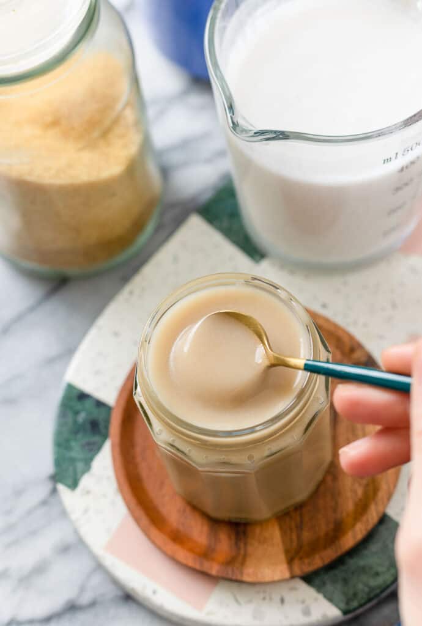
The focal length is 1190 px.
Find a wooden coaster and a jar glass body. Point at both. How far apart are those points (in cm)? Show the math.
Wooden coaster: pixel (255, 540), depth ≈ 51.9 cm
Jar glass body: pixel (246, 452), depth ≈ 45.3 cm
Gap across the image ≈ 4.6 cm
Depth gap = 51.9 − 45.3 = 6.6 cm
Straight-line distance = √(gap across the image² + depth gap²) = √(4.6² + 6.6²) = 8.0 cm
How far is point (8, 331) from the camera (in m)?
0.613
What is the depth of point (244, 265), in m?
0.600
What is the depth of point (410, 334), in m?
0.568
